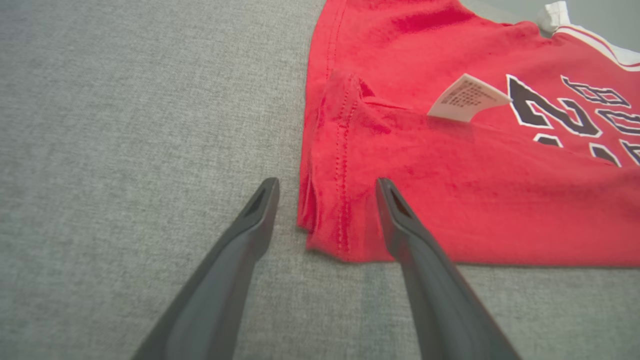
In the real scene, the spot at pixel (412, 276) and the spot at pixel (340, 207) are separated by 43 mm, point to point.
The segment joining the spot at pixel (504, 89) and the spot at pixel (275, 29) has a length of 169 mm.
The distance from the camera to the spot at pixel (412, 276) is 71 mm.
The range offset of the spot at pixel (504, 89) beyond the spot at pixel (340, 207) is 66 mm.
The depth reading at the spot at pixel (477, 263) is 114 mm.
